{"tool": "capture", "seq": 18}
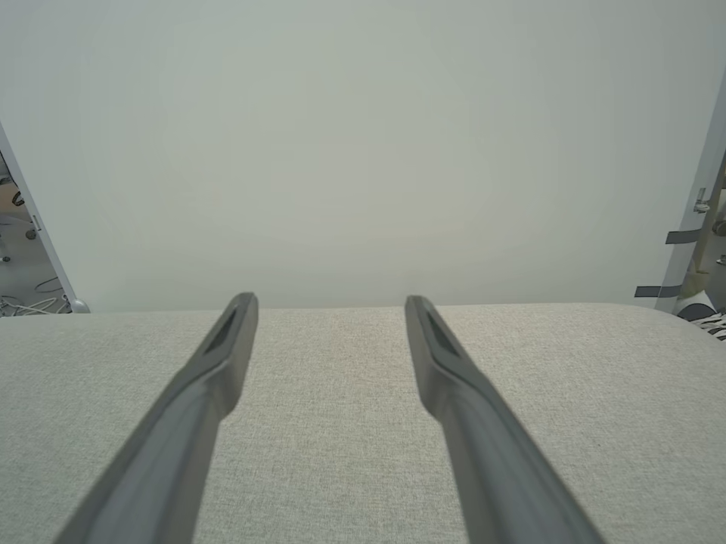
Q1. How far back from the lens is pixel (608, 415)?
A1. 31 cm, roughly.

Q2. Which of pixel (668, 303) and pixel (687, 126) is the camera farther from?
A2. pixel (668, 303)

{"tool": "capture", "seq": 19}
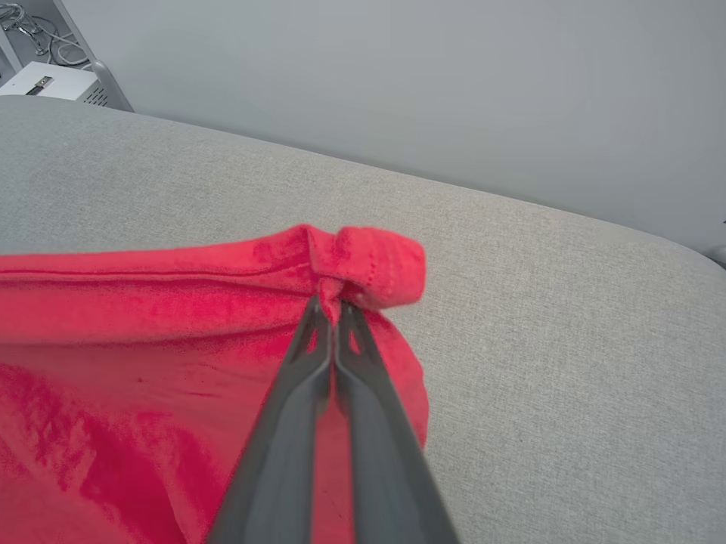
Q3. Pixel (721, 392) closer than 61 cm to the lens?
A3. Yes

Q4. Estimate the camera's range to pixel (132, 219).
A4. Depth: 36 cm.

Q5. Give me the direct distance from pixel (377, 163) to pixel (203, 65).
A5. I get 36 cm.

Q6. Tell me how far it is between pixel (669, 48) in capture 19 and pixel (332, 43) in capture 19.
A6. I get 38 cm.

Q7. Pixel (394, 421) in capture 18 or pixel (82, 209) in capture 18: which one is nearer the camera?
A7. Looks like pixel (394, 421) in capture 18.

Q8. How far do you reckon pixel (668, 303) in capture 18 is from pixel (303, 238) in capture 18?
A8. ~63 cm

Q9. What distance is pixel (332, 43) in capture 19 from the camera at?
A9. The camera is 51 cm from pixel (332, 43) in capture 19.

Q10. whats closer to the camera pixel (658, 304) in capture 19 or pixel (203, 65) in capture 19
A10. Pixel (658, 304) in capture 19 is closest.

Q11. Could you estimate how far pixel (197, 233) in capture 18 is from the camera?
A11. 70 cm or so.

